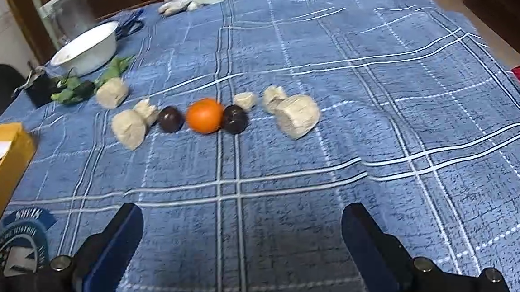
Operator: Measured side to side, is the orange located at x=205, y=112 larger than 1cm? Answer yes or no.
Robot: yes
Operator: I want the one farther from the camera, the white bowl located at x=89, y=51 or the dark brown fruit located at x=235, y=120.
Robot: the white bowl
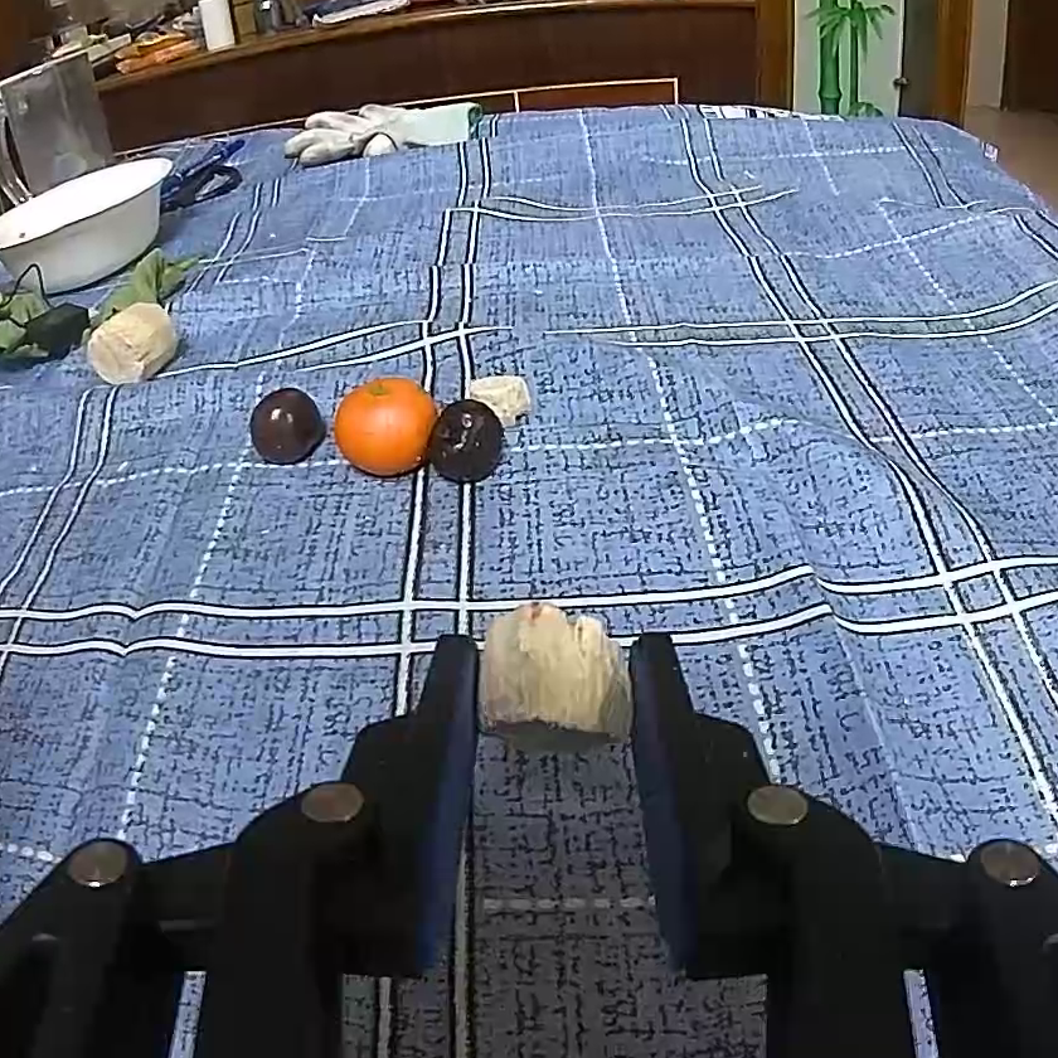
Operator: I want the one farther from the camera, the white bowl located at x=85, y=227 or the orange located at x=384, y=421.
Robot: the white bowl
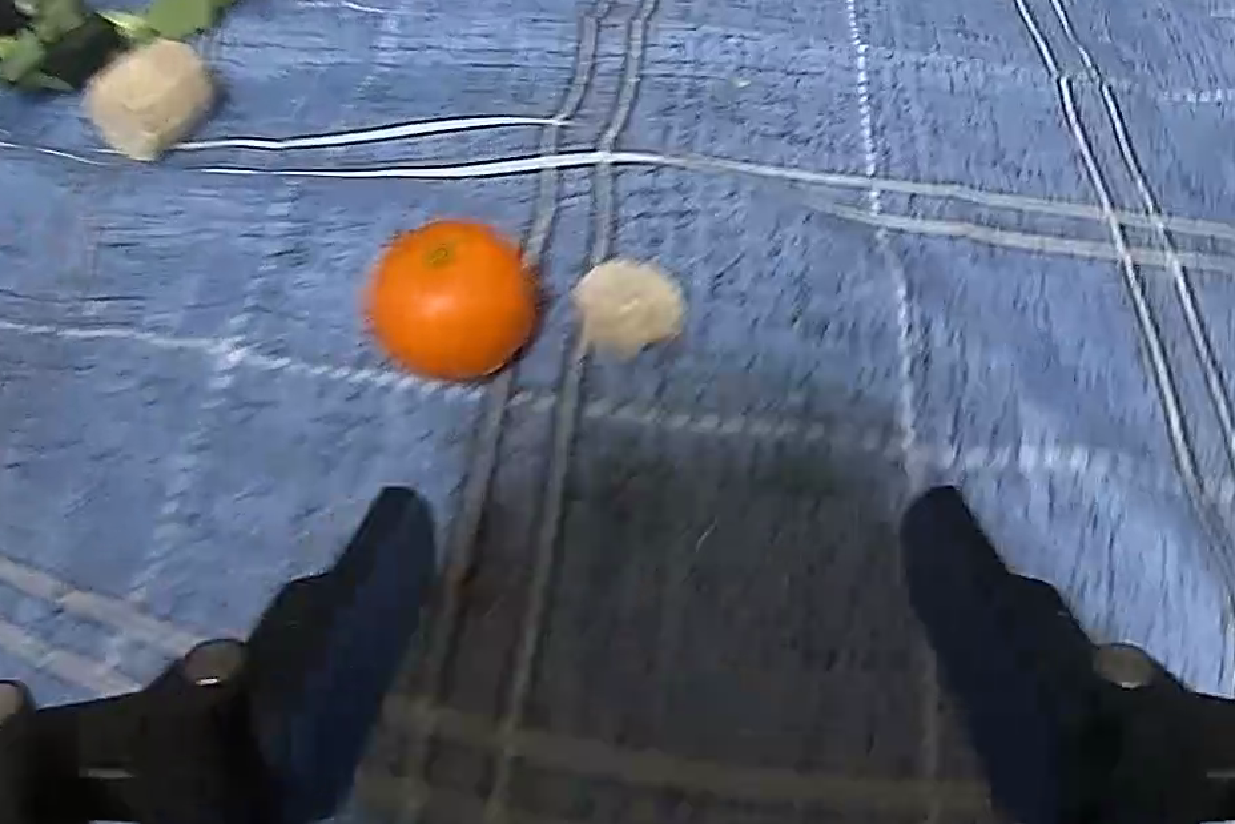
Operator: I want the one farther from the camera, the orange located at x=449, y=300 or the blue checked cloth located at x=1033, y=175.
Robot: the blue checked cloth
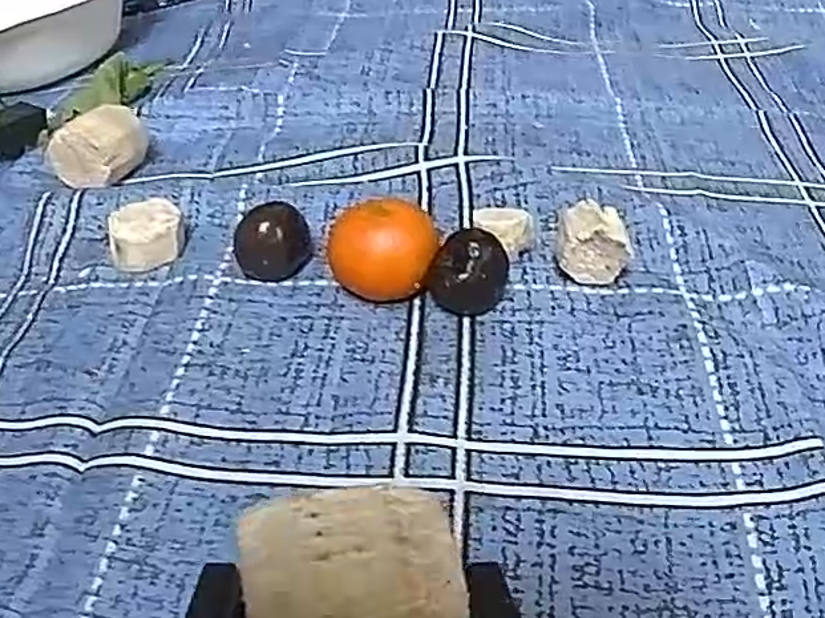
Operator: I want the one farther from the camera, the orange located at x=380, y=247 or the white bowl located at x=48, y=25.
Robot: the white bowl
